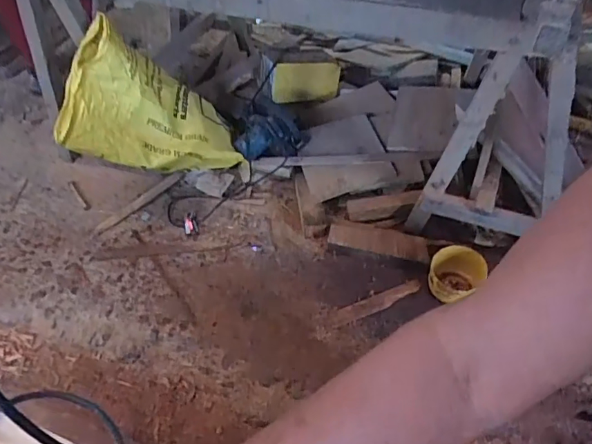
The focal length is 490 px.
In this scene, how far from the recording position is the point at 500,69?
3.750 feet

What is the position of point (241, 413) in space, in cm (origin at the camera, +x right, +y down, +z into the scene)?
(-14.3, 50.5, 128.2)

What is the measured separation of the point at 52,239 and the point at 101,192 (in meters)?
0.231

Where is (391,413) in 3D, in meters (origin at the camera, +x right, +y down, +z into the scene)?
(0.060, 0.121, 0.302)

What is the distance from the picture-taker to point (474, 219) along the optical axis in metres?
1.467

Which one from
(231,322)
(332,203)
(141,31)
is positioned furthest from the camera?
(141,31)

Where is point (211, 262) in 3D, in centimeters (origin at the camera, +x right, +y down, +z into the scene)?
(-26.5, 12.7, 155.3)

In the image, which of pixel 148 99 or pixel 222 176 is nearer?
pixel 148 99

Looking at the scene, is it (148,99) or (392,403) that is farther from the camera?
(148,99)

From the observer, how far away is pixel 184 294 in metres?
1.483

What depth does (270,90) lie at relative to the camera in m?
1.839

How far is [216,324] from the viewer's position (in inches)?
55.38

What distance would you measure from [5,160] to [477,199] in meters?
1.744

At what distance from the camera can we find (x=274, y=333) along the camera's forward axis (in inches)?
53.18

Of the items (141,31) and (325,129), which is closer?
(325,129)

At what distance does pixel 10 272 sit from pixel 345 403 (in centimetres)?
149.8

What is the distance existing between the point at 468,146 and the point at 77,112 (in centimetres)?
107.8

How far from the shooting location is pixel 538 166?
147.5cm

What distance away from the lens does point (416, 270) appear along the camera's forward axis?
1488 mm

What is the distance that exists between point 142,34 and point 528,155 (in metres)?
1.794

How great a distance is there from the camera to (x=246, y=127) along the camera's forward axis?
1.707m

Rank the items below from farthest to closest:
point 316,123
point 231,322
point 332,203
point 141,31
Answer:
point 141,31
point 316,123
point 332,203
point 231,322

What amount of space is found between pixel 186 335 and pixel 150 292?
181 mm
